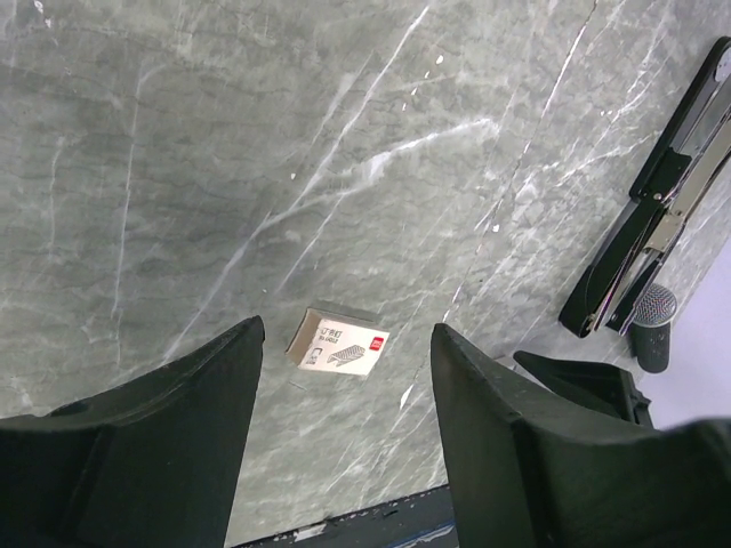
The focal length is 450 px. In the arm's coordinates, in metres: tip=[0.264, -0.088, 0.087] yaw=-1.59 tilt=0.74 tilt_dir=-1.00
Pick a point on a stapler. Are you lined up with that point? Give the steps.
Stapler: pixel (691, 153)
Where the gripper would land if lowered vertically: (250, 249)
Offset right in the picture ≈ 0.395 m
Offset up in the picture ≈ 0.000 m
Picture right, in the arm's axes = (cos(yaw), sin(yaw)) = (cos(-1.59), sin(-1.59)) = (-0.019, -1.000)
Picture up, in the arm's axes = (-sin(yaw), cos(yaw)) = (1.000, -0.019)
Move = offset right × picture right + offset up × picture up = 0.395 × (-0.019, -1.000) + 0.000 × (1.000, -0.019) = (-0.008, -0.395) m
Target = tip + move = (0.264, -0.088) + (-0.008, -0.395) = (0.256, -0.483) m
Length of the move = √((-0.008)² + (-0.395)²) = 0.395 m
Lined up (within 0.02 m)? 0.395 ≥ 0.02, so no
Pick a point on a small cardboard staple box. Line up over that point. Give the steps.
Small cardboard staple box: pixel (334, 343)
Where the gripper would land if lowered vertically: (250, 249)
Offset right in the picture ≈ 0.035 m
Offset up in the picture ≈ -0.059 m
Picture right, in the arm's axes = (cos(yaw), sin(yaw)) = (cos(-1.59), sin(-1.59)) = (-0.019, -1.000)
Picture up, in the arm's axes = (-sin(yaw), cos(yaw)) = (1.000, -0.019)
Move = offset right × picture right + offset up × picture up = 0.035 × (-0.019, -1.000) + (-0.059) × (1.000, -0.019) = (-0.060, -0.034) m
Target = tip + move = (0.264, -0.088) + (-0.060, -0.034) = (0.204, -0.122) m
Length of the move = √((-0.060)² + (-0.034)²) = 0.069 m
Lined up before moving (within 0.02 m)? 0.069 ≥ 0.02, so no
